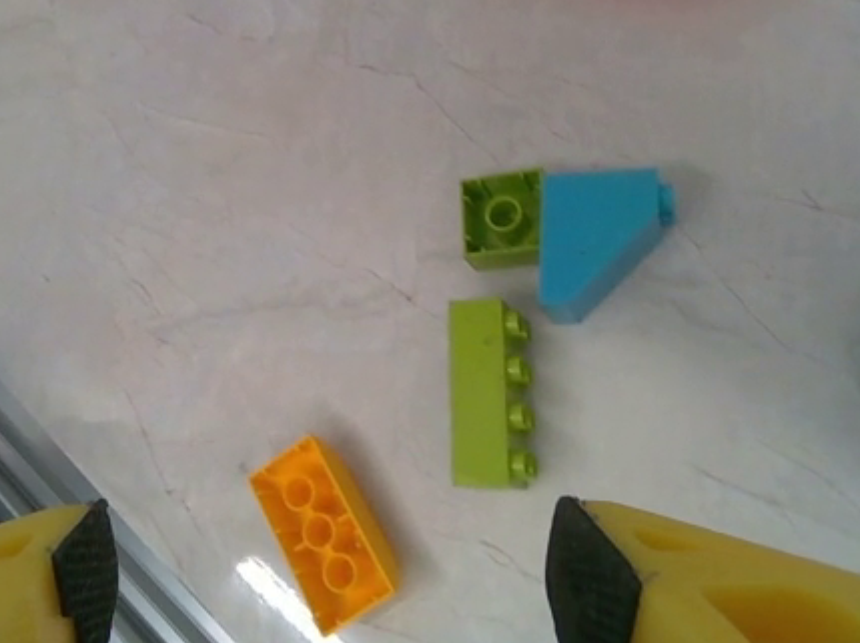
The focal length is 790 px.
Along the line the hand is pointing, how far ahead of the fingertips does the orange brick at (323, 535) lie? Around 145 millimetres forward.
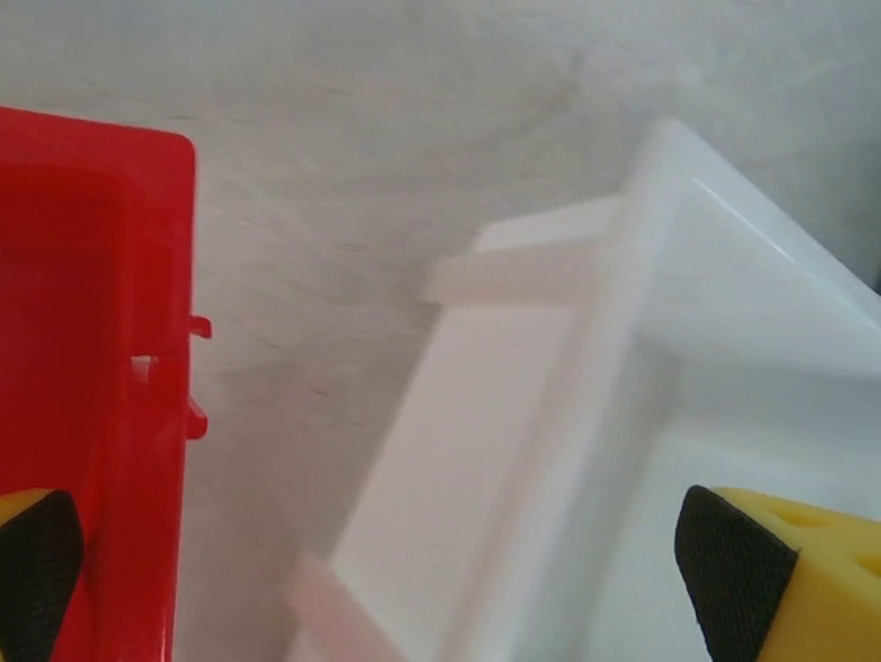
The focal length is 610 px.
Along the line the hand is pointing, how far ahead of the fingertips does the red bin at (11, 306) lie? Around 57 millimetres forward.
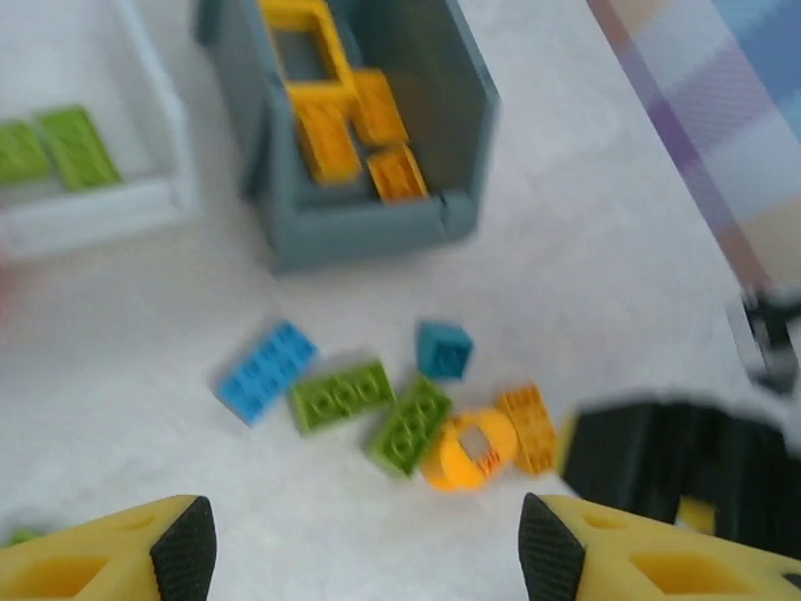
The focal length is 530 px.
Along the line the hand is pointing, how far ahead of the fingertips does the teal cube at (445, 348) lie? Around 259 millimetres forward.
